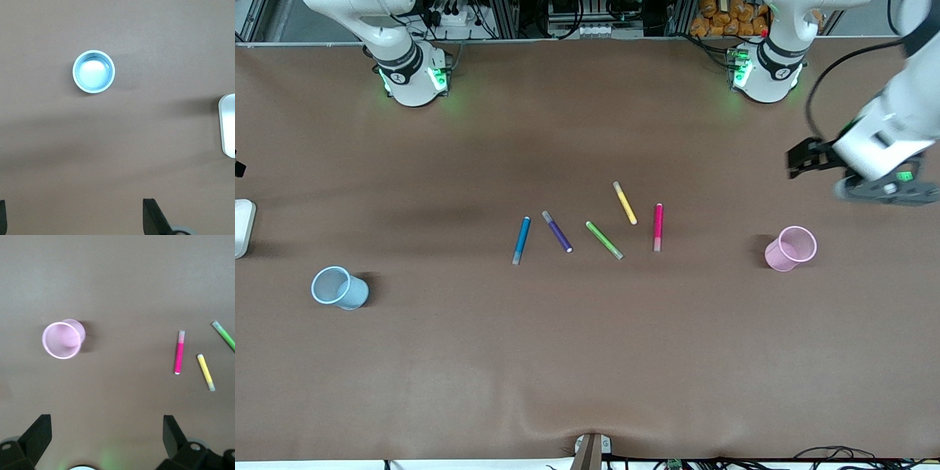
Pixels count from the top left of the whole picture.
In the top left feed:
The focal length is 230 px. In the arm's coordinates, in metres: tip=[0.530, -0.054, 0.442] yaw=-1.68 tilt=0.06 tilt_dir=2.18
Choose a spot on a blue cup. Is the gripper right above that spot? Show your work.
Blue cup: at (94, 72)
Going straight down, the gripper lands at: (92, 115)
Offset right in the image ≈ 0.007 m
Offset up in the image ≈ 0.109 m
Image right, in the arm's axes = (cos(yaw), sin(yaw)) = (cos(-1.68), sin(-1.68)) = (-0.109, -0.994)
Image up, in the arm's axes = (-sin(yaw), cos(yaw)) = (0.994, -0.109)
Move = offset right * image right + offset up * image up = 0.007 * (-0.109, -0.994) + 0.109 * (0.994, -0.109) = (0.108, -0.019) m
Goal = tip + move = (0.530, -0.054) + (0.108, -0.019) = (0.638, -0.073) m
Length of the move = sqrt(0.108^2 + (-0.019)^2) = 0.110 m
Lined up (within 0.02 m)? 0.110 >= 0.02, so no
